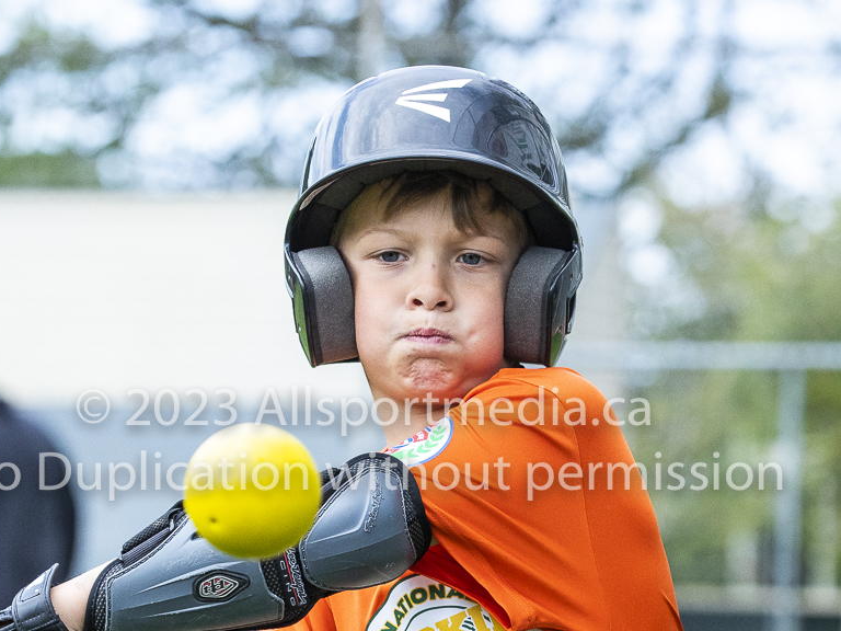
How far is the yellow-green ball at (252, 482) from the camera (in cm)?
318.4
